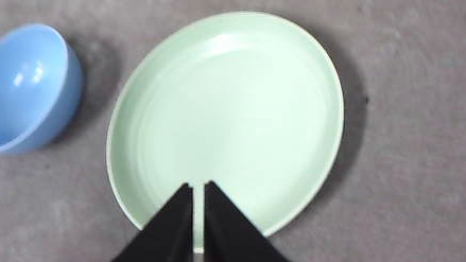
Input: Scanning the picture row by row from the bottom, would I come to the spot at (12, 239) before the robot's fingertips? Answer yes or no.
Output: yes
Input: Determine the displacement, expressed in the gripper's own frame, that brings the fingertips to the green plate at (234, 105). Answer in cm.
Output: right 3.1, down 8.9, forward 26.0
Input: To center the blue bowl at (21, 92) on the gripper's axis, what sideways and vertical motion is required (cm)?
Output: left 19.1, down 12.7
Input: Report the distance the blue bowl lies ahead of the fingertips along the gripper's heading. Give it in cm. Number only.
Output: 38.0
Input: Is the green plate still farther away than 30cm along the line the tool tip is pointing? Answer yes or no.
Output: no
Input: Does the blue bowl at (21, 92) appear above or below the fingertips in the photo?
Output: above
